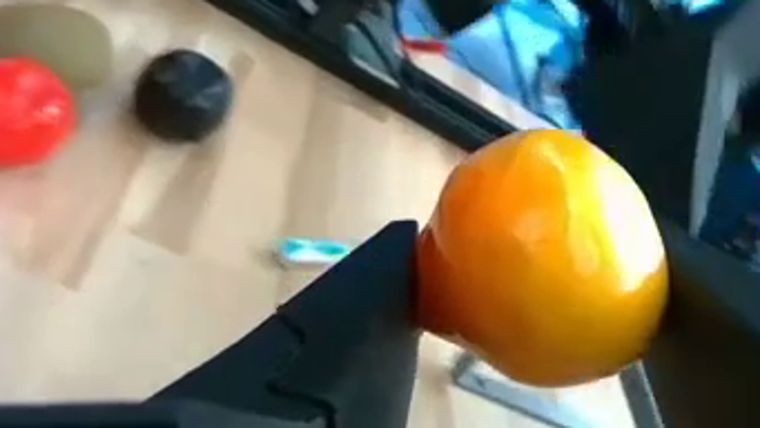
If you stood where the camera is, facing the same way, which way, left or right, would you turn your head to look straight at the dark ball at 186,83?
left

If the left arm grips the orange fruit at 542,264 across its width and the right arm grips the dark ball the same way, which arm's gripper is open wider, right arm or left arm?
right arm

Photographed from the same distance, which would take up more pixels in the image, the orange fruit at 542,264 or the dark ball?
the dark ball

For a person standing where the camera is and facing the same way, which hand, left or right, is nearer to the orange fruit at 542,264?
right

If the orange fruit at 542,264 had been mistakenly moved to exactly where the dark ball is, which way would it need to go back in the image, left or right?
right

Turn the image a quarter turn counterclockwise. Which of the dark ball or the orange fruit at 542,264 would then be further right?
the orange fruit

